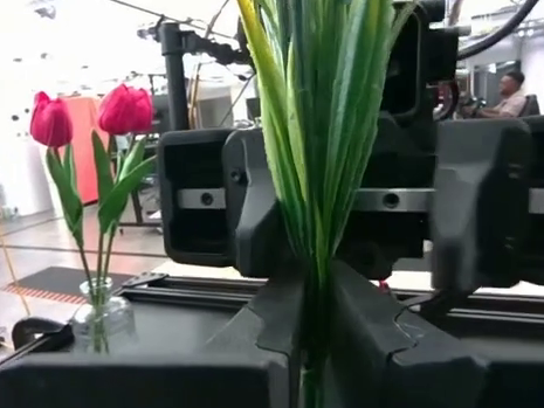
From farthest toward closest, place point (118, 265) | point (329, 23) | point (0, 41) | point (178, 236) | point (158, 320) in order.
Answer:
point (0, 41) → point (118, 265) → point (178, 236) → point (329, 23) → point (158, 320)

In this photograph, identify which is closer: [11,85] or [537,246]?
[537,246]

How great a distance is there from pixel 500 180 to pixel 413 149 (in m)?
0.041

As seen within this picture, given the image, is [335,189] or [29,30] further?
[29,30]

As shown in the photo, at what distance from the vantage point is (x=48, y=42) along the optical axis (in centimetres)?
478.9

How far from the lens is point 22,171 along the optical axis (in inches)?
199.21

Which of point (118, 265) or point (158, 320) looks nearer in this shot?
point (158, 320)

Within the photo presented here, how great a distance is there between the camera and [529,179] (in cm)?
12.9

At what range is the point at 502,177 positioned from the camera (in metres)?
0.123

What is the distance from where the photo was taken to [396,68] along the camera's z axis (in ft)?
0.535

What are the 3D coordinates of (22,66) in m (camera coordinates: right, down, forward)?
(-3.132, -1.734, 4.799)

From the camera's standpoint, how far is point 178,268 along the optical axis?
780 millimetres

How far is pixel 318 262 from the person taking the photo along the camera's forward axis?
0.324 ft

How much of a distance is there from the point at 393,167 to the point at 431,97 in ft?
0.122

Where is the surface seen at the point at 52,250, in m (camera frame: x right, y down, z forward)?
(-2.174, 0.463, 3.756)

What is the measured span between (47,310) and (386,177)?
2.862 meters

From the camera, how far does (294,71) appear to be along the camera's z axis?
0.330 feet

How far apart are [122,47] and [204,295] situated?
18.052ft

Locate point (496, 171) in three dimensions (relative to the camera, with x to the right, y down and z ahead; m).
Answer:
(0.073, -0.011, 0.121)

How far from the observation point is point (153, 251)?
3.592 meters

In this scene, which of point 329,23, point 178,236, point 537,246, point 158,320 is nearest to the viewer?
point 158,320

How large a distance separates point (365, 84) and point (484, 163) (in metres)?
0.052

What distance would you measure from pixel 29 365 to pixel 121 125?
34.2cm
